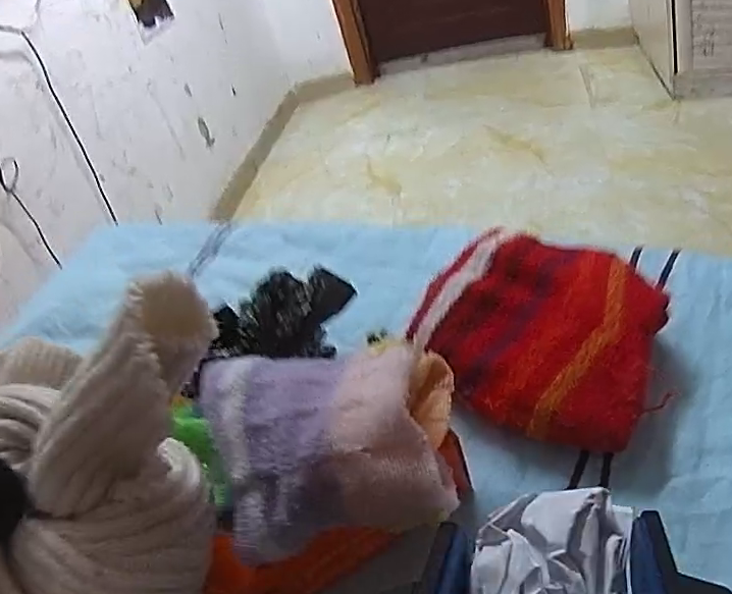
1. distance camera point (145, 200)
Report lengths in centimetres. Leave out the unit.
161
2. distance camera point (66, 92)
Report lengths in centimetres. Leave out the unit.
132
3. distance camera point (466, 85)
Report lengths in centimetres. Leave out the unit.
228
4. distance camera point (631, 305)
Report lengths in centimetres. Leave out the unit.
16
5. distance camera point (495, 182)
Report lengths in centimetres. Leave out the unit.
169
